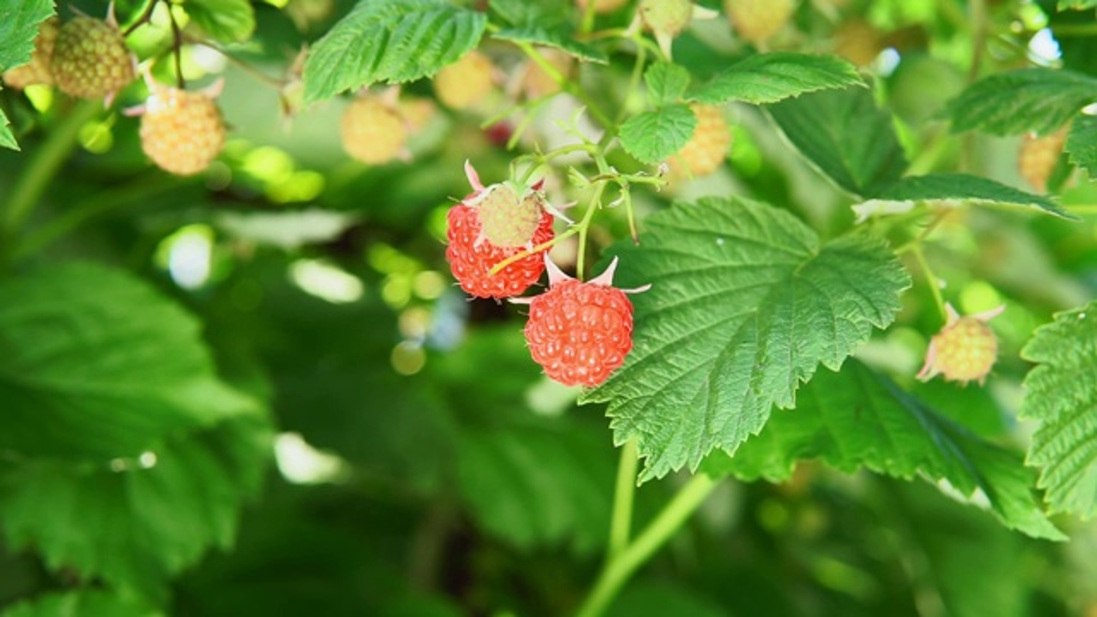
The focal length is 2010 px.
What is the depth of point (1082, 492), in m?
0.330
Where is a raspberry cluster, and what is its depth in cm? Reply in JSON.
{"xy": [568, 302], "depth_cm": 31.6}
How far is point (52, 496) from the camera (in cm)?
43.0
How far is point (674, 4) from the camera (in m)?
0.336
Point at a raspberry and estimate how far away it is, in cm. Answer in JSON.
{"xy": [489, 252], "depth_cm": 31.8}
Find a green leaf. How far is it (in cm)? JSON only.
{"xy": [888, 446], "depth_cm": 35.5}
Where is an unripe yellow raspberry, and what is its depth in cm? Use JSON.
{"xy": [180, 131], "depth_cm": 35.0}
